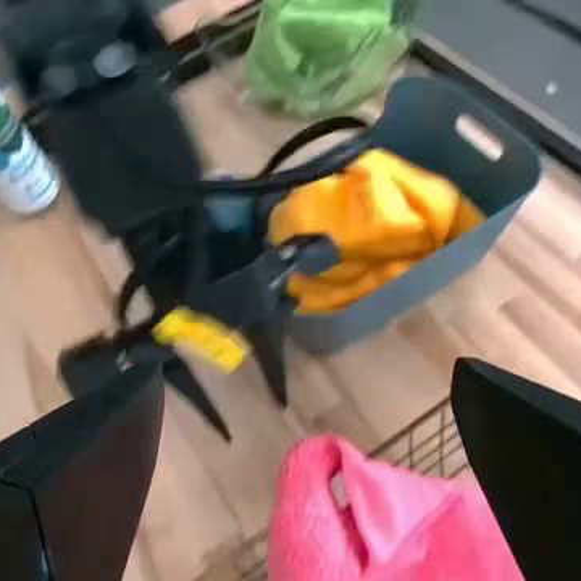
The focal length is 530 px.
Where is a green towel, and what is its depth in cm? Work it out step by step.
Pixel: (328, 42)
Opposite edges: (246, 58), (397, 58)
Size in the image = 397 - 246 = 151 px
Real size ≈ 19.2 cm
Distance = focal length · real size / size in the image = 530 · 19.2 / 151 = 67.4 cm
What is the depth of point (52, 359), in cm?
55.7
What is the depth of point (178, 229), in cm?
28.5
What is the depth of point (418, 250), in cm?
48.3
